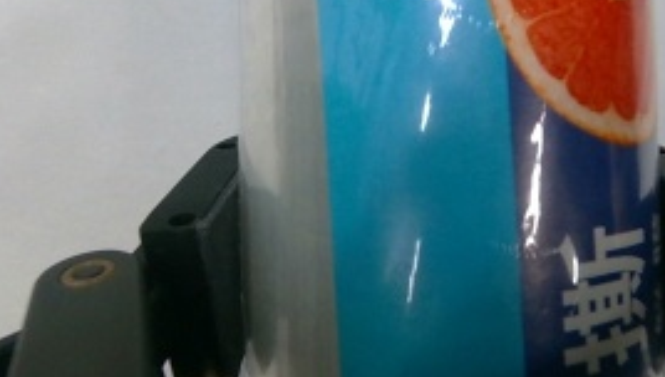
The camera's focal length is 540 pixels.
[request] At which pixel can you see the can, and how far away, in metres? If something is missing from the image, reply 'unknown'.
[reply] (447, 194), 0.057 metres
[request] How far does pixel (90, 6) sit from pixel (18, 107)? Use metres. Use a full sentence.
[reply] The vector from pixel (18, 107) to pixel (90, 6) has a length of 0.027 metres.
